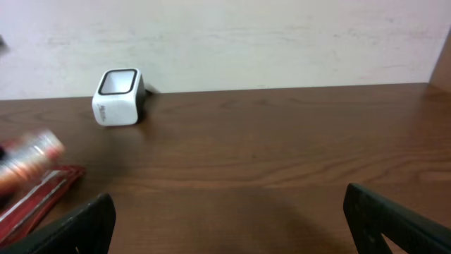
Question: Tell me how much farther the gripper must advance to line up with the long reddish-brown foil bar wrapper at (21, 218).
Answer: 12.3 centimetres

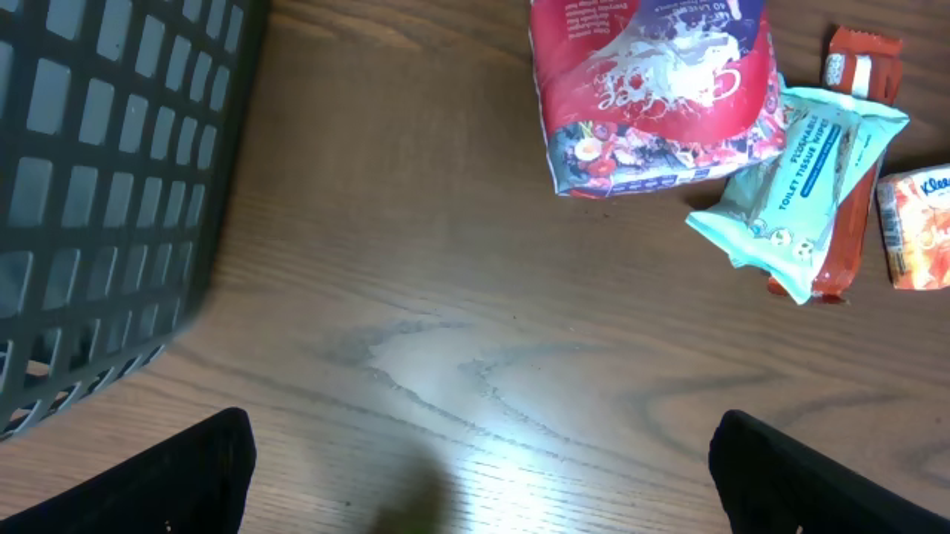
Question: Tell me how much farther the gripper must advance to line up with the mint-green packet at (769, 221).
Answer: 19.3 centimetres

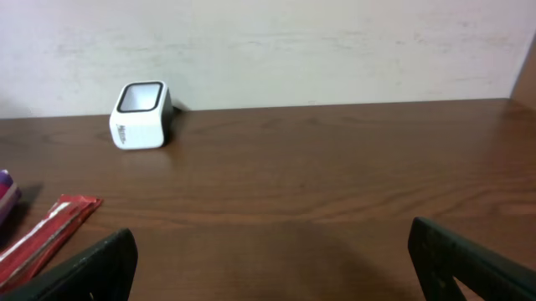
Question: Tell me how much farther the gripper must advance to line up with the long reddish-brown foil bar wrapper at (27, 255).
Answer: 12.6 centimetres

